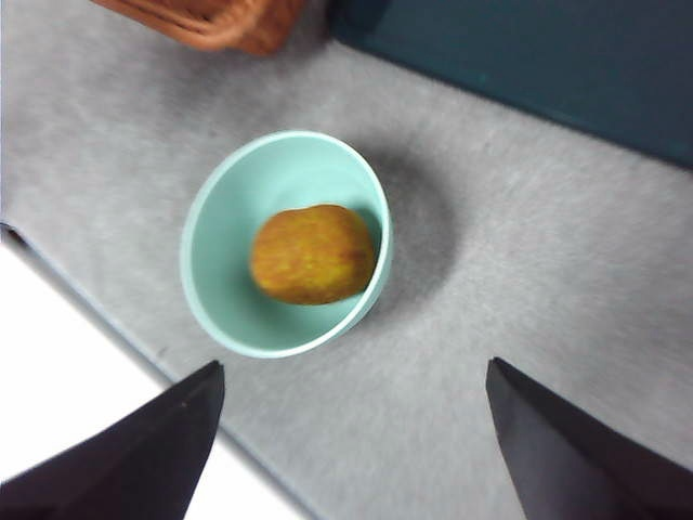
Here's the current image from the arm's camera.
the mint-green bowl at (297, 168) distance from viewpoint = 29.1 cm
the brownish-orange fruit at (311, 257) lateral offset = left by 2.4 cm
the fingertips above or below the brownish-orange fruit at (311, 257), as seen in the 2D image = below
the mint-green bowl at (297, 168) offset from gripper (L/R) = left by 3.5 cm
